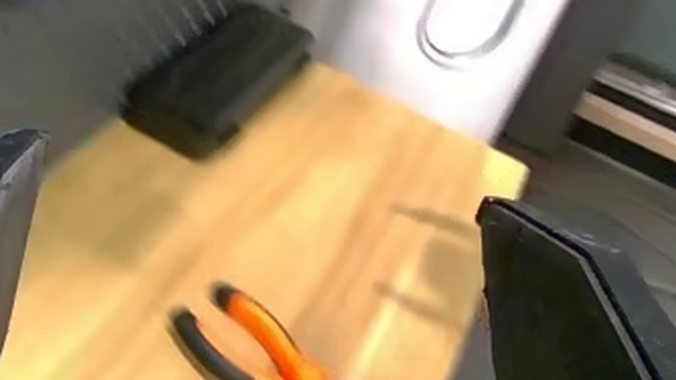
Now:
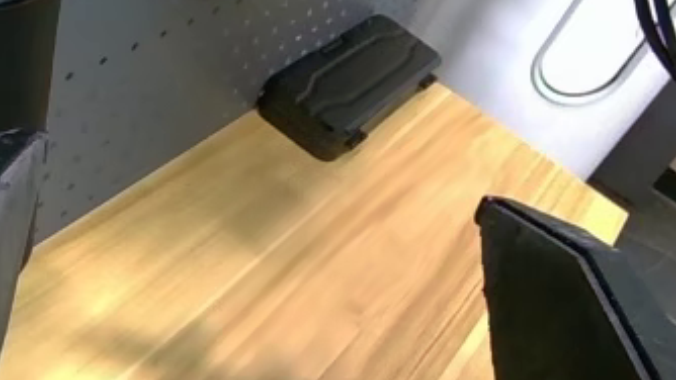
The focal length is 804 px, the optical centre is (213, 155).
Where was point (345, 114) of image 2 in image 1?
[214, 109]
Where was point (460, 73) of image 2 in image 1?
[342, 49]
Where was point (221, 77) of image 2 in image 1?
[65, 89]
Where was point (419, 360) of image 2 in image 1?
[324, 360]
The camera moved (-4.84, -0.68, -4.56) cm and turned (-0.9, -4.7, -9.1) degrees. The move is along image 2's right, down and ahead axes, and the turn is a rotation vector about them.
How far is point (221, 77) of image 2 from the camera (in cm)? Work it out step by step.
Match in image 1: (65, 89)
Lens distortion: small
With the camera's turn undone = (65, 89) rotated by (0.9, 4.7, 9.1) degrees = (145, 60)
Shift in x = 145 − 221 = -76 px
Pixels from centre = 145 − 213 = -68 px
Depth = (focal length × move right − pixels from centre × move ahead) / shift = (804 × (-4.84) − (-68) × (-4.56)) / (-76) = (-3891.36 − 310.08) / (-76) = -4201.44 / (-76) = 55.3 cm
